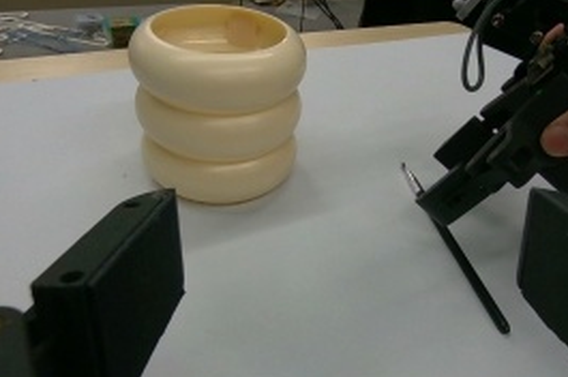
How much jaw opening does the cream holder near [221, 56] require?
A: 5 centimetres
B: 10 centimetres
B

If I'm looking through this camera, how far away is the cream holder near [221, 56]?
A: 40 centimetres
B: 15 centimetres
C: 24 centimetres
C

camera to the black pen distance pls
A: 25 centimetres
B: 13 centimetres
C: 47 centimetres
A

